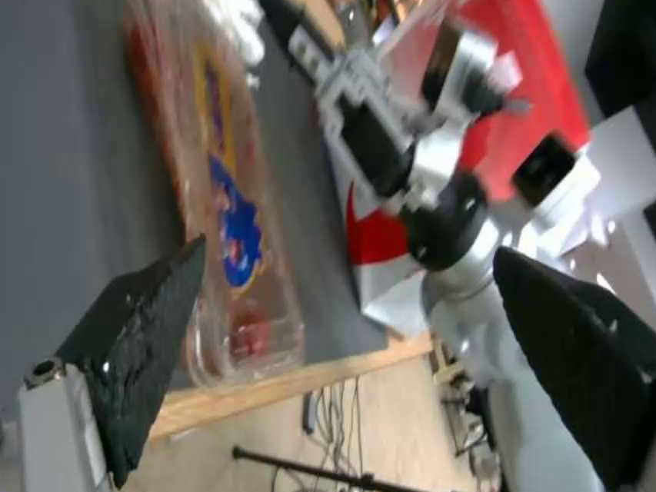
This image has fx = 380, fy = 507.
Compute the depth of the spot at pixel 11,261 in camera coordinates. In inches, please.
roughly 5.9 in
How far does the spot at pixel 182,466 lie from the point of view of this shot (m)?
roughly 0.996 m
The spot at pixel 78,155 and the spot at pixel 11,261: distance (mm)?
roughly 58 mm
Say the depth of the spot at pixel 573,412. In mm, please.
roughly 91 mm
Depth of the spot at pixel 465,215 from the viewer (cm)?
roughly 25.8 cm
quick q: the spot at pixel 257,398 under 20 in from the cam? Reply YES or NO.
YES
